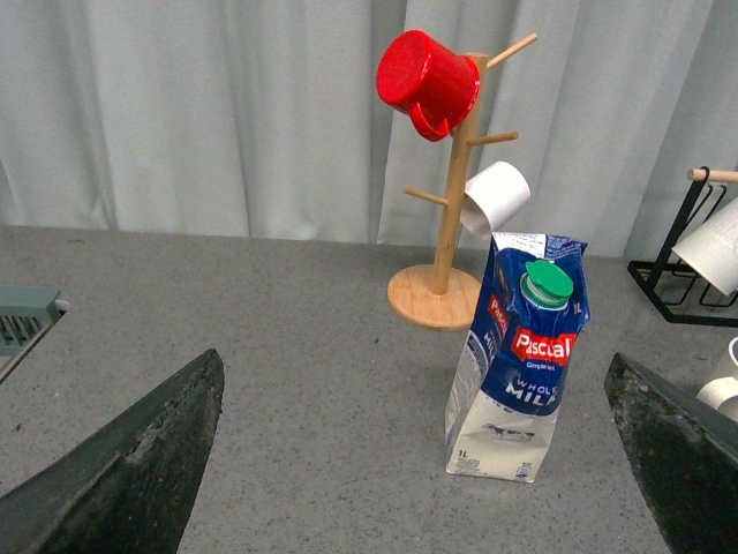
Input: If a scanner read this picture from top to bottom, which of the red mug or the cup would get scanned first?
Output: the red mug
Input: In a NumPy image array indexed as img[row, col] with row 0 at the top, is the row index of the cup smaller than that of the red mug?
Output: no
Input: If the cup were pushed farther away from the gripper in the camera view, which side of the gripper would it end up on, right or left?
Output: right
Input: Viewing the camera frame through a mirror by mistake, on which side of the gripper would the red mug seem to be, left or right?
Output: left
